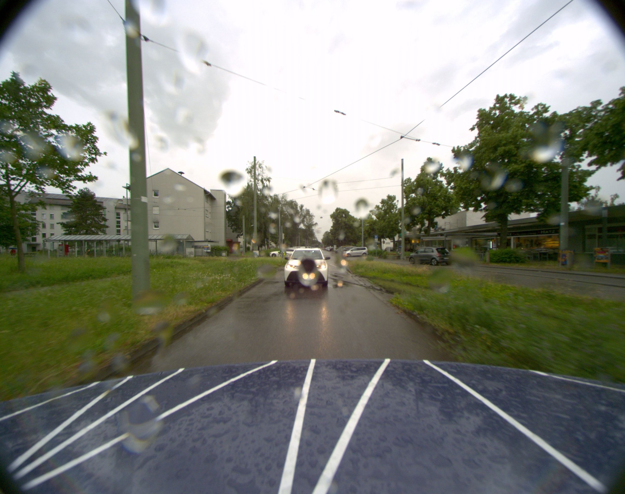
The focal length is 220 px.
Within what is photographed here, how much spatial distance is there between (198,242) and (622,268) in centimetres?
4065

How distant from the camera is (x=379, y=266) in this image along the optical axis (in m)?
13.1

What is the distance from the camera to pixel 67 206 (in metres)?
61.7

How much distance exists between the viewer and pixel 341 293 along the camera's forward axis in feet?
25.8

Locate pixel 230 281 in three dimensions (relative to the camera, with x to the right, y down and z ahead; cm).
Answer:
(-341, 132, 902)

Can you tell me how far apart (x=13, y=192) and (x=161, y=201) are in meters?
28.3

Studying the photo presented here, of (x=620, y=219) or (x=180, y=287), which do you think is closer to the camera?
(x=180, y=287)

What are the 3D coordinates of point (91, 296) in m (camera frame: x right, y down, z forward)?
(-5.49, 1.15, 5.42)

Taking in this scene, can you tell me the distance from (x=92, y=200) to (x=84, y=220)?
549 centimetres

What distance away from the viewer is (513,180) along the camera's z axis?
50.3 ft

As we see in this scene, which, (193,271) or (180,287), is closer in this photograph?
(180,287)

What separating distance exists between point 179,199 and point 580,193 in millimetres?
46297

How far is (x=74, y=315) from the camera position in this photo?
3.95m

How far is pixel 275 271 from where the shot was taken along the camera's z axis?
45.2 ft

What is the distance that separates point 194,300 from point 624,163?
16927mm

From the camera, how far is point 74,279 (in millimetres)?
9894

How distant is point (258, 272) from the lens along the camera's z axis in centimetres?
1093

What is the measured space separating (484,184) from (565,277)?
9.00m

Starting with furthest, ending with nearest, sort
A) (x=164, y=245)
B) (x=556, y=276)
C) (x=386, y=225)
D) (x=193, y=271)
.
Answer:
(x=386, y=225)
(x=164, y=245)
(x=556, y=276)
(x=193, y=271)

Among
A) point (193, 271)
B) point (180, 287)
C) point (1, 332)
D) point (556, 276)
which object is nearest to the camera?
point (1, 332)

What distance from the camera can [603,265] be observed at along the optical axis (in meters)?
13.2

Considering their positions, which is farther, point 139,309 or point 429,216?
point 429,216

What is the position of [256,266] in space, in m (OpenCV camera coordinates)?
(-3.26, 1.00, 12.52)
